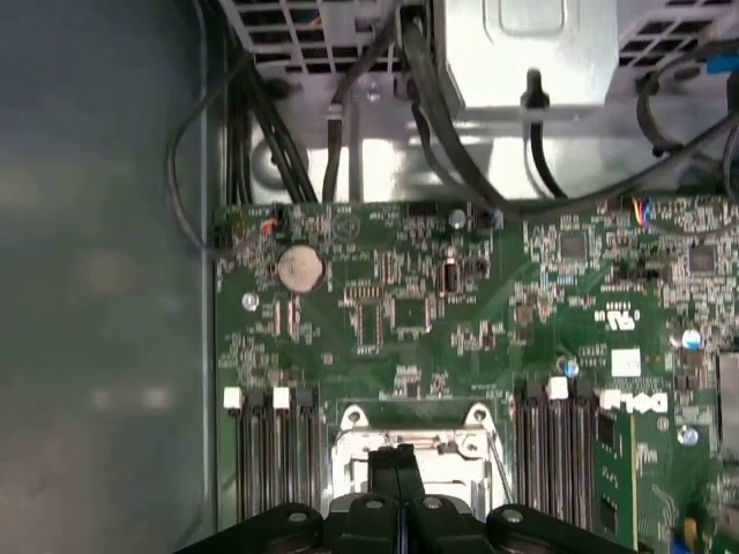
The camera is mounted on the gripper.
[request] From the camera, how far is the spot at pixel 403,223?
(a) 0.208 meters
(b) 0.426 meters
(c) 0.102 meters
(d) 0.050 meters
[reply] a
[request] From the camera, how far is the spot at pixel 334,534?
(a) 0.100 meters
(b) 0.053 meters
[reply] a
[request] From the camera, how far is the spot at pixel 738,274?
(a) 0.105 meters
(b) 0.054 meters
(c) 0.028 meters
(d) 0.204 meters
[reply] d
[request] From the camera, how far is the spot at pixel 550,118?
(a) 0.062 meters
(b) 0.135 meters
(c) 0.091 meters
(d) 0.042 meters
[reply] b
